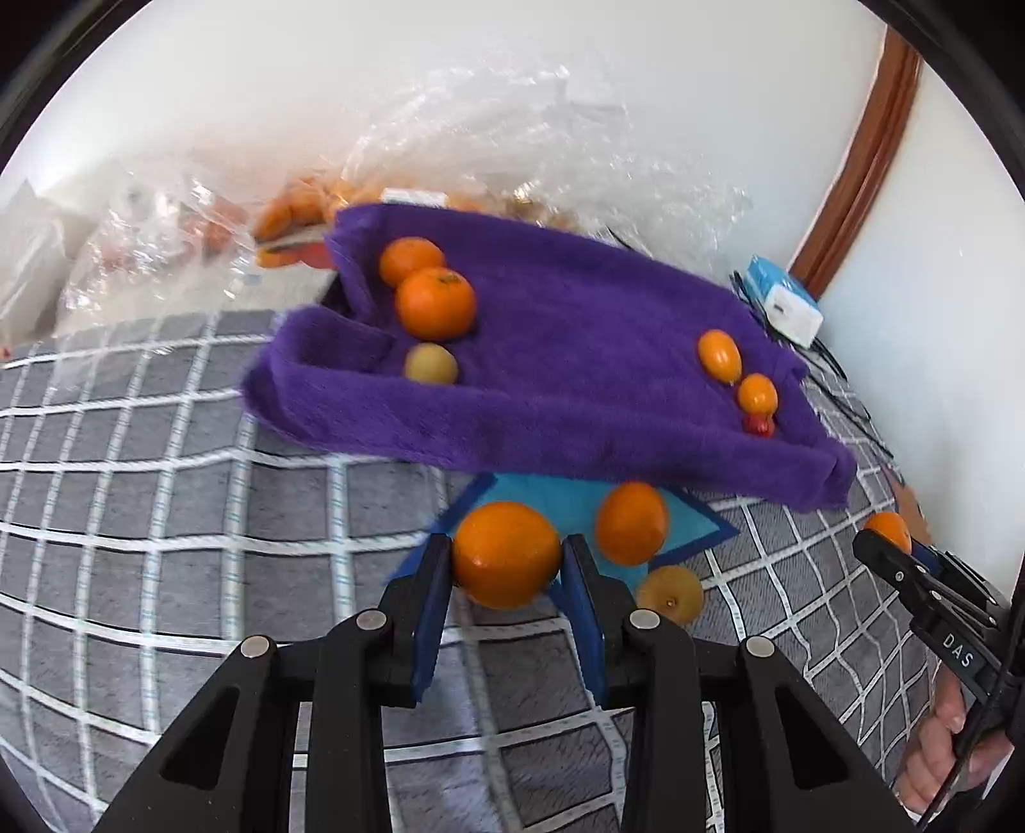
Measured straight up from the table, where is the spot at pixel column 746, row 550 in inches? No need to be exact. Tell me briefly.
Its height is 0 in.
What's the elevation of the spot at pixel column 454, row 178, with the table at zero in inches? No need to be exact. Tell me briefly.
Its height is 2 in.
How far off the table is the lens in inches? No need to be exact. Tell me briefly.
The camera is at 5 in.
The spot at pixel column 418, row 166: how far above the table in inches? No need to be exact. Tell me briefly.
It's 2 in up.
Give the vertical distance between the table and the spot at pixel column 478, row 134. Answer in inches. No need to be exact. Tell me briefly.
It's 4 in up.
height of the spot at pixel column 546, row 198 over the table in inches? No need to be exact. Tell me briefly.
It's 2 in up.
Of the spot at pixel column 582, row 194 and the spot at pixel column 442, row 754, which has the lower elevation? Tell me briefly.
It's the spot at pixel column 442, row 754.
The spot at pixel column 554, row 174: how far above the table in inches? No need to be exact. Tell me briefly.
Its height is 3 in.
